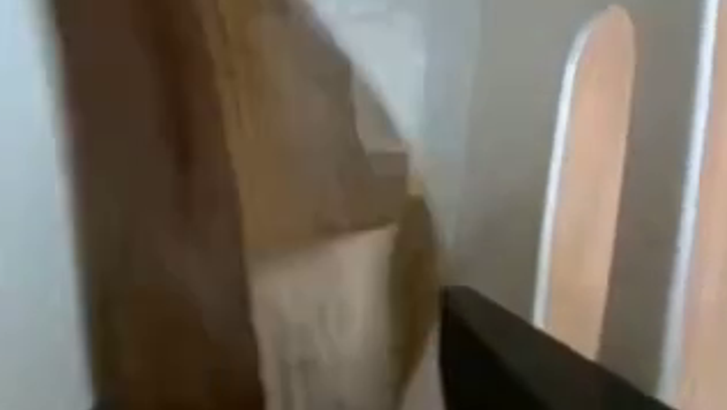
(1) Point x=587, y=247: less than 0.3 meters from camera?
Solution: Yes
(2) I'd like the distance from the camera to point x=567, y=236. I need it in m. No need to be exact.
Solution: 0.17 meters
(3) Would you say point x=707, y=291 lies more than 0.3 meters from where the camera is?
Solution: No
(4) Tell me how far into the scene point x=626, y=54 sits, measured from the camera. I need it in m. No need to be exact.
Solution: 0.17 meters
